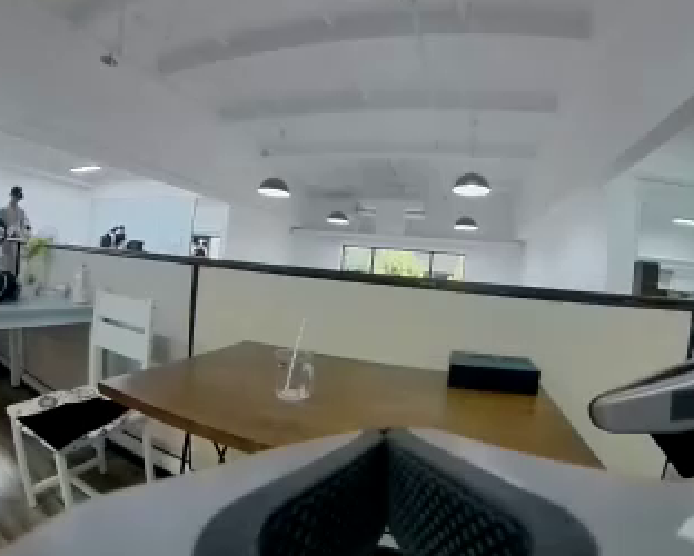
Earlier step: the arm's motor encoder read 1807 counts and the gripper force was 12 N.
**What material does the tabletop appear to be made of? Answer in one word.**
Wood

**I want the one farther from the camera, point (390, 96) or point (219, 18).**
That's point (390, 96).

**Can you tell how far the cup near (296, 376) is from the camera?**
I'd estimate 0.72 meters.

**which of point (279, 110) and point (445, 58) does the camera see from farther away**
Farther: point (279, 110)

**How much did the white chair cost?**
The photo can't show that.

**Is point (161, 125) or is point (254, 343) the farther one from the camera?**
Point (161, 125) sits farther back.

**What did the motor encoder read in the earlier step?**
1807 counts

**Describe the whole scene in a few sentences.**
A brown wooden table stands against a low cream partition, with a clear glass mug holding a pale stick and a dark box on top. A white chair with a black seat is on the left, and dome-shaped lamps hang from a white ceiling in the background. Dark gripper fingers show at the bottom of the view.

